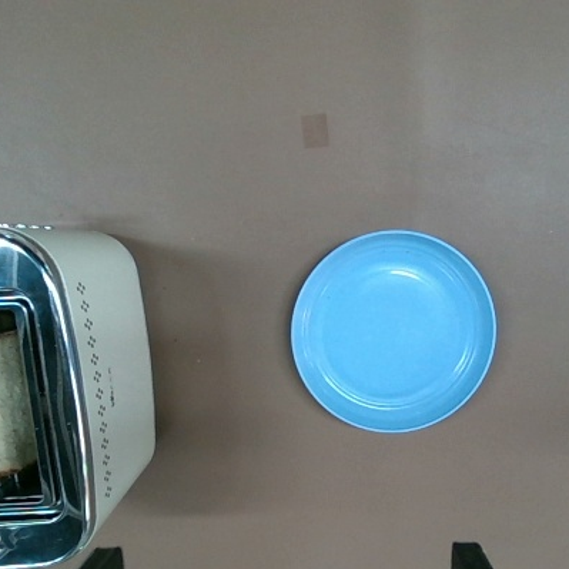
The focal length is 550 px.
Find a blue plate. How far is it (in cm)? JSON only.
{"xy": [394, 327], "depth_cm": 55.1}
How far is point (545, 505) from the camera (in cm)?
59.8
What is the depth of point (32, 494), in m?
0.398
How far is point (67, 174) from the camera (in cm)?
52.0
